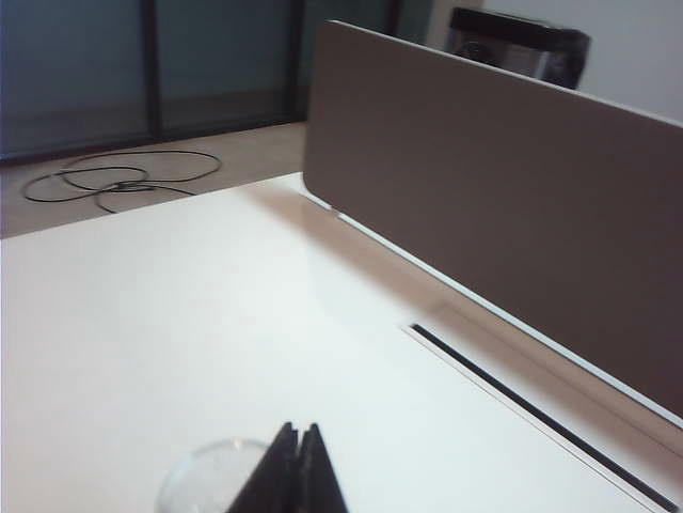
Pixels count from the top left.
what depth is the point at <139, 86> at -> About 266 centimetres.
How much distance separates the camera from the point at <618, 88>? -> About 201 centimetres.
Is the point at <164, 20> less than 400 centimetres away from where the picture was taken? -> Yes.
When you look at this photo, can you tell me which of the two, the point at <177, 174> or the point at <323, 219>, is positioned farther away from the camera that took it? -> The point at <177, 174>.
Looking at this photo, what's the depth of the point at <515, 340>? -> About 73 centimetres.
